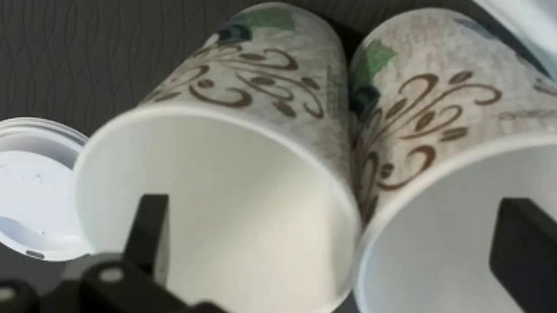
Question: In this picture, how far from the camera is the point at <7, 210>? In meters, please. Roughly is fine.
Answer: Approximately 0.31 m.

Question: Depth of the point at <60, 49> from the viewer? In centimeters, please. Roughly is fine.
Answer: Approximately 27 cm.

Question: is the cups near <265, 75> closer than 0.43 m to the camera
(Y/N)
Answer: Y.

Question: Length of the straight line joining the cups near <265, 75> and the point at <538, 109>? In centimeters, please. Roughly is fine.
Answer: Approximately 7 cm.

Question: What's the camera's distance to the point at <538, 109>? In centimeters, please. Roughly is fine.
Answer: Approximately 16 cm.

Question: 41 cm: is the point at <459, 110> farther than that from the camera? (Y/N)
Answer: N.

